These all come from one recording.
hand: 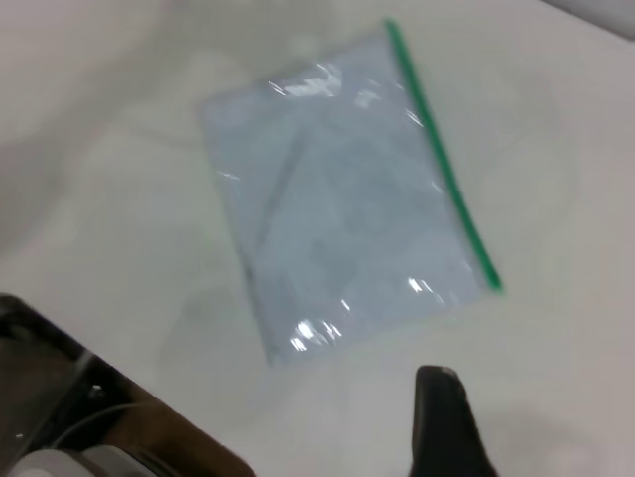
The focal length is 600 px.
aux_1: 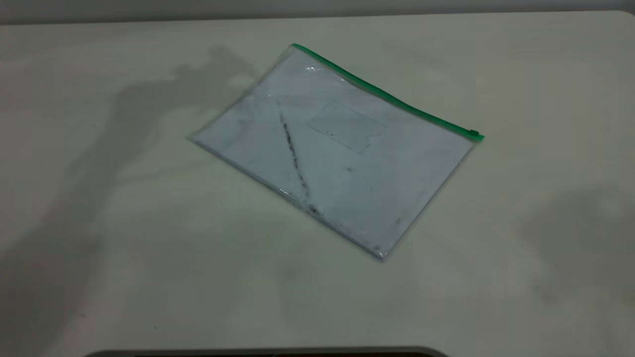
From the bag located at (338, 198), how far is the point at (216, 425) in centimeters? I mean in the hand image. 25.2 cm
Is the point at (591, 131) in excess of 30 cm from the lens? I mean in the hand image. yep
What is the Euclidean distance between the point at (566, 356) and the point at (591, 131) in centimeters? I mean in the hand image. 22.0 cm
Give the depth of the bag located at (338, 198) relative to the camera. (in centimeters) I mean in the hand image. 61.3 cm
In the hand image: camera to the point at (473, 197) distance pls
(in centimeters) 59.3 cm
